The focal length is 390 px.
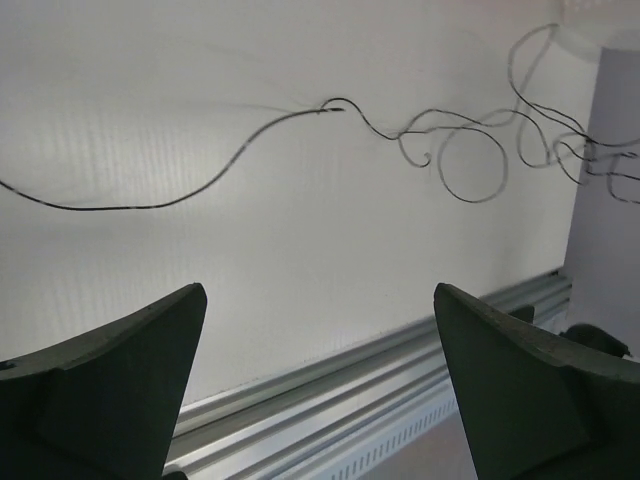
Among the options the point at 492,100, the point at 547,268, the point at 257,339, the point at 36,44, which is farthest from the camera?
the point at 547,268

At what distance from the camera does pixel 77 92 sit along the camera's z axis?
0.212 meters

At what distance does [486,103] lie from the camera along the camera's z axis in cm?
45.5

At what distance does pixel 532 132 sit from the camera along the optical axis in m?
0.545

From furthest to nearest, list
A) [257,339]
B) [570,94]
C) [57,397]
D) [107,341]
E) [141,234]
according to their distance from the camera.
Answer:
1. [570,94]
2. [257,339]
3. [141,234]
4. [107,341]
5. [57,397]

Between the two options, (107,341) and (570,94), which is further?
(570,94)

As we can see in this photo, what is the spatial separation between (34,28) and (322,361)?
0.315 meters

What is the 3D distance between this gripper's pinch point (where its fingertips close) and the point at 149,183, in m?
0.147

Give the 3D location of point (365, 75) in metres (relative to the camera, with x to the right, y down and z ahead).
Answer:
(0.050, -0.151, 0.332)

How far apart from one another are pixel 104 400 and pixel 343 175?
11.17 inches

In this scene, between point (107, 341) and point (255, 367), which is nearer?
point (107, 341)

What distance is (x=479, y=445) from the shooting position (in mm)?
106

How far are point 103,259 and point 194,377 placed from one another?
11.1 centimetres

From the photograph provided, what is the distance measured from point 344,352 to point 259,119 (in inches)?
9.18

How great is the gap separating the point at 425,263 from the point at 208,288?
0.856 ft

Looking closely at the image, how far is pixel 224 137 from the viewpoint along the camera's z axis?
26.7 cm

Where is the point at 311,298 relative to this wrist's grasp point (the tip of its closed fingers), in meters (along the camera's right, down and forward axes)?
(0.005, 0.025, 0.196)

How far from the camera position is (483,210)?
1.646 feet

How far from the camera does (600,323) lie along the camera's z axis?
771 millimetres

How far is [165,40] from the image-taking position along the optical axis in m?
0.233

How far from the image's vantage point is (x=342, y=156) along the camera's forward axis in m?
0.335

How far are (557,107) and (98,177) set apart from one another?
25.59 inches

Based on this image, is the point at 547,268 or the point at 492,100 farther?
the point at 547,268

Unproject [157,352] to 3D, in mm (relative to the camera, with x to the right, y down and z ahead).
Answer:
(-41, 28, 108)

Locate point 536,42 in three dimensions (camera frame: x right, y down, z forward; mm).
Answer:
(304, -276, 501)

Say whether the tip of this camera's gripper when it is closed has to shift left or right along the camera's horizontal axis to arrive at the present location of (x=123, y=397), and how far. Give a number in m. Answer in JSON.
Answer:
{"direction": "left", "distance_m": 0.041}

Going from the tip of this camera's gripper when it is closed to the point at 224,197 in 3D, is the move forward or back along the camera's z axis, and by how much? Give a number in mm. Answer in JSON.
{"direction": "forward", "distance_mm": 126}
